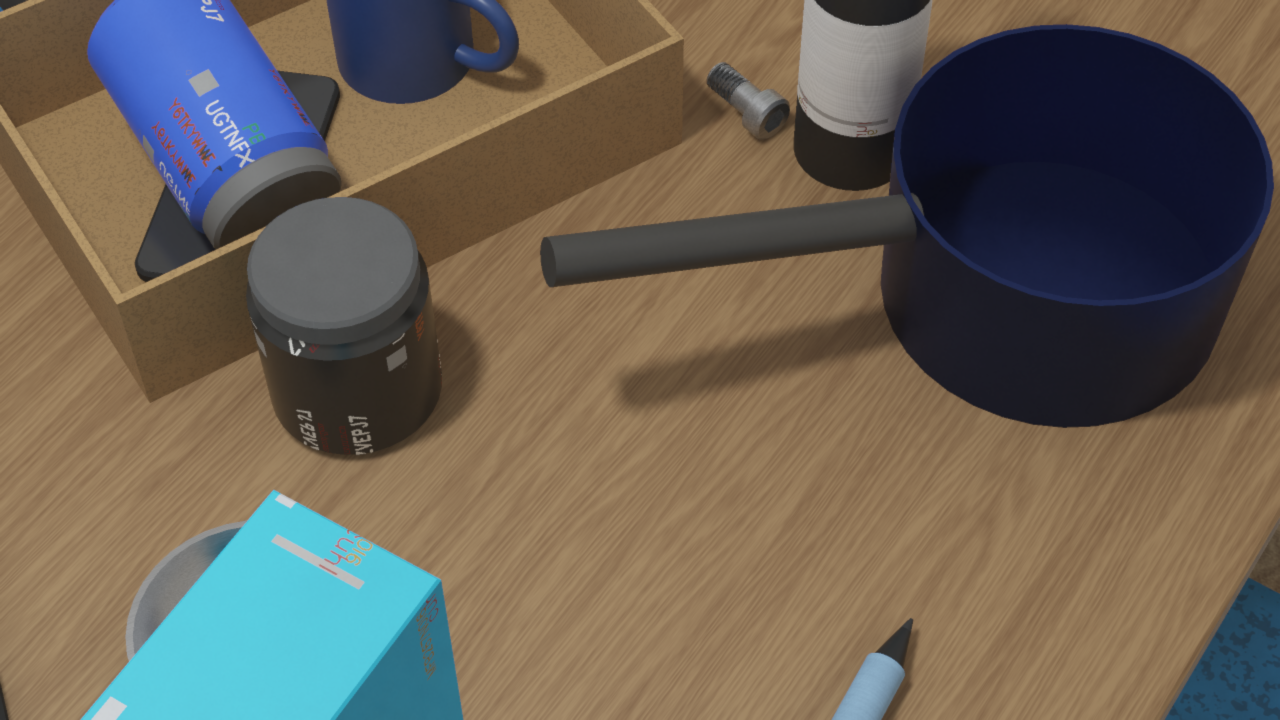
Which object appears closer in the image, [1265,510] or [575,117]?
[1265,510]

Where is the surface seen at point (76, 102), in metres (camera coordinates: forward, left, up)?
(1.090, 0.294, 0.135)

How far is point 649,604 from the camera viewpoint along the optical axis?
2.995ft

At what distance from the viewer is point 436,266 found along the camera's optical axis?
3.369 feet

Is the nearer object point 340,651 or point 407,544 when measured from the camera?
point 340,651

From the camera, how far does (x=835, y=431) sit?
967 millimetres

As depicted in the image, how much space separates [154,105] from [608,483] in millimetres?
278

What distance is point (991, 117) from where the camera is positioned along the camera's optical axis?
40.54 inches

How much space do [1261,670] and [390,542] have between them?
930mm

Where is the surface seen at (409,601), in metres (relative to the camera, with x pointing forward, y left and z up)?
(0.549, 0.061, -0.064)

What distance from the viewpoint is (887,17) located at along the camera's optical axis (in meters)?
0.959

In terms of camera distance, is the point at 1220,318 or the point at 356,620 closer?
the point at 356,620

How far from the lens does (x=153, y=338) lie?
3.110ft

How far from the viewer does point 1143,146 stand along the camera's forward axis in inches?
40.48

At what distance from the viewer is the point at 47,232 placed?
102.4cm

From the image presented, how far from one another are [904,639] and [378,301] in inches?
10.48

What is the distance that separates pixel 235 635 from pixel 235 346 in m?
0.457
